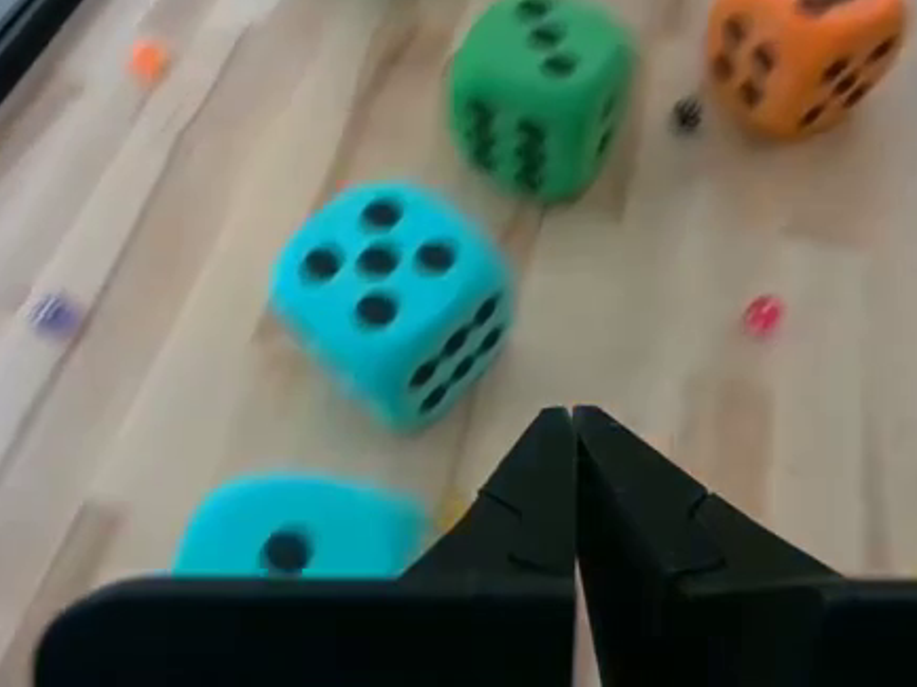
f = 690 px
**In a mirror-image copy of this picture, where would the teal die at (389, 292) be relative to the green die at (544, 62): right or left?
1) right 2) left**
1

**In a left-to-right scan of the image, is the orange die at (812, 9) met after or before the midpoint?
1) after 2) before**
1

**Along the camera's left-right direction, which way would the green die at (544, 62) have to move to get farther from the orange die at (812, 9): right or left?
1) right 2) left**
2

